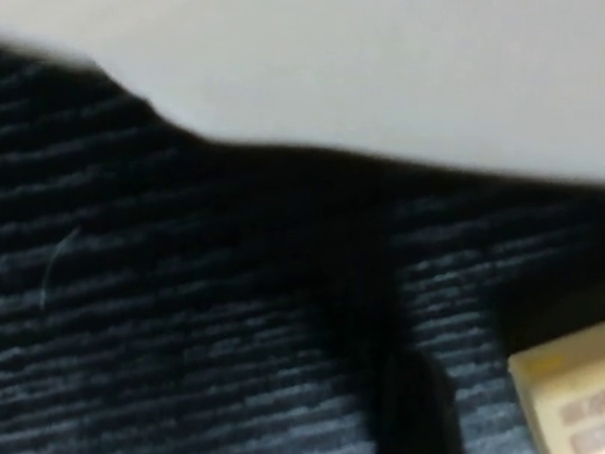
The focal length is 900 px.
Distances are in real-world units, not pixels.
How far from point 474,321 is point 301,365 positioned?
24mm

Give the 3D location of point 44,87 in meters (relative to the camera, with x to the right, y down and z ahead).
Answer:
(-0.033, -0.018, 0.115)

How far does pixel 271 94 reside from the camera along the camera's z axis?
115 millimetres

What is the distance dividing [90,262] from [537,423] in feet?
0.199

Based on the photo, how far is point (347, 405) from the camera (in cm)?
12.4

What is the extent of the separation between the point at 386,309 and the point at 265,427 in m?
0.024

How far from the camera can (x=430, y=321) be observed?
4.80 inches

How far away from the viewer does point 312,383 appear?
12.4 centimetres

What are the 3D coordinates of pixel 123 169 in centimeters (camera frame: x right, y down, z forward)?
(-2.3, -0.8, 11.7)

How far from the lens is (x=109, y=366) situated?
0.123 m

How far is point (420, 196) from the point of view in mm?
118

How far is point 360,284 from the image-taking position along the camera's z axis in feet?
0.395

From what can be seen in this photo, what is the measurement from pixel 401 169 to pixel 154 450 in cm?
5.1

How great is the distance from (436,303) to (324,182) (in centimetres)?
2.2

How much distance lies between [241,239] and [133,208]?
0.58 inches

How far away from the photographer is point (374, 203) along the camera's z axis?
4.66 inches

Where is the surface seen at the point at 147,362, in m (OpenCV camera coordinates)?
(-0.021, 0.018, 0.123)

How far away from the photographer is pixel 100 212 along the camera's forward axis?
0.389 ft
